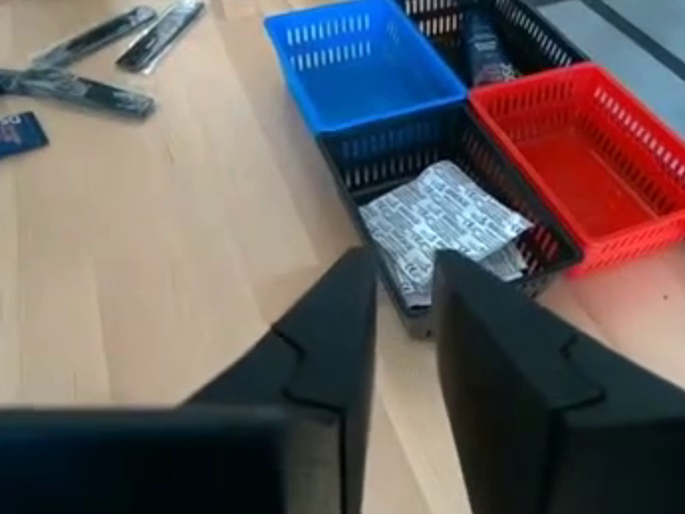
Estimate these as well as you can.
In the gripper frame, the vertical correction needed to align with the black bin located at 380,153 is 4 in down.
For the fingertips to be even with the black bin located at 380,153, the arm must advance 13 in.
